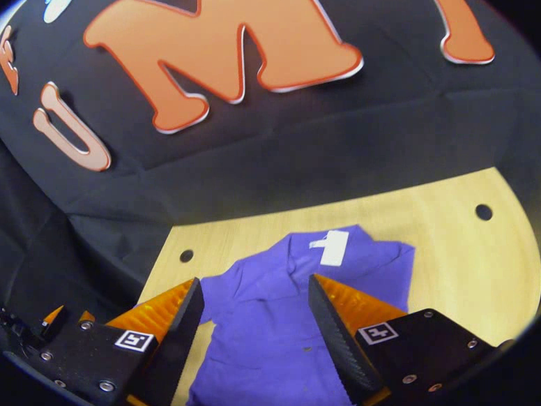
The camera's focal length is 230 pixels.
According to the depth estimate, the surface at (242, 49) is 23.3 cm from the camera.
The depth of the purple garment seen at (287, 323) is 36.8 cm.
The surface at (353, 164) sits 44.9 cm from the camera.
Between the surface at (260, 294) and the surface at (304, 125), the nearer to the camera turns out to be the surface at (304, 125).
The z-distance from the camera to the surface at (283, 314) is 38.7 cm.
